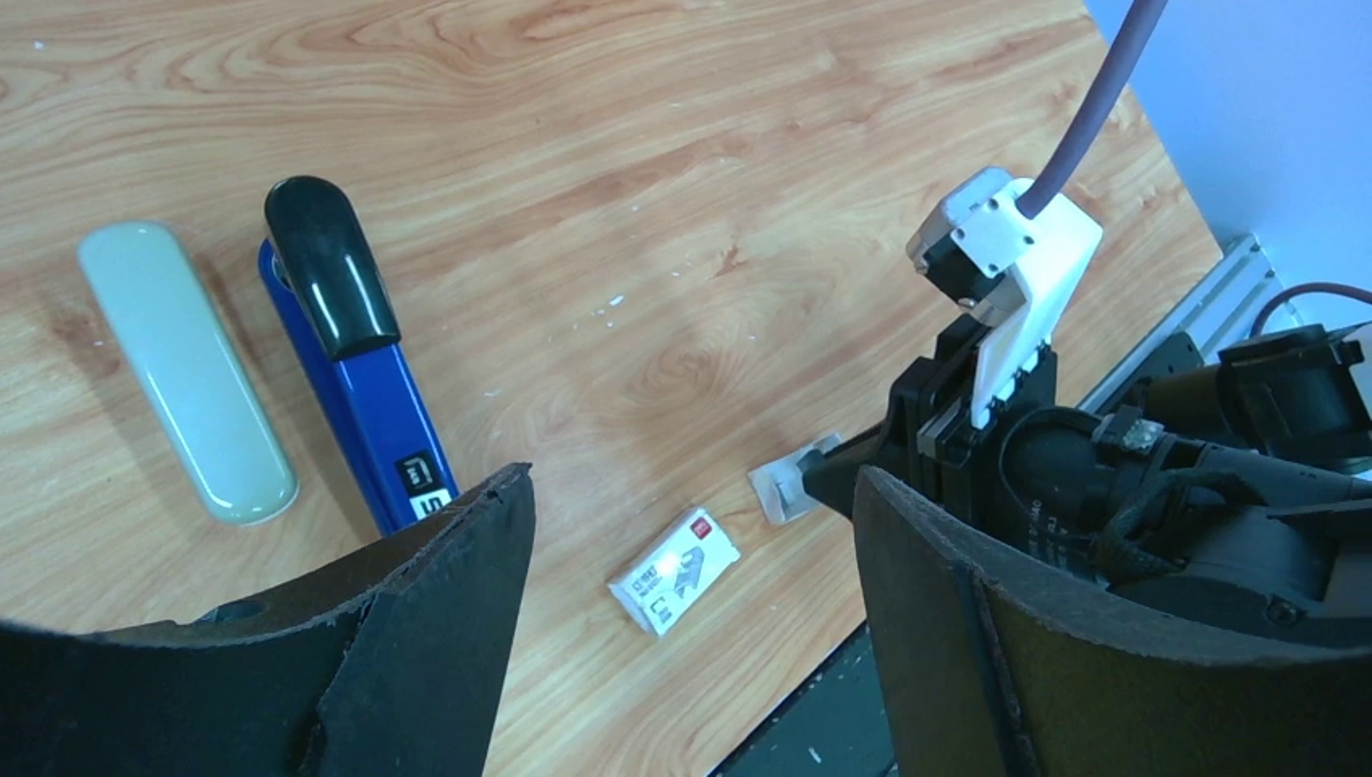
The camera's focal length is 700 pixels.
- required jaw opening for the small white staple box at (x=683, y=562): 3.2cm
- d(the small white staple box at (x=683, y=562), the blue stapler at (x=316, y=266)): 18.9cm
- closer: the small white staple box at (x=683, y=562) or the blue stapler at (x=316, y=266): the blue stapler
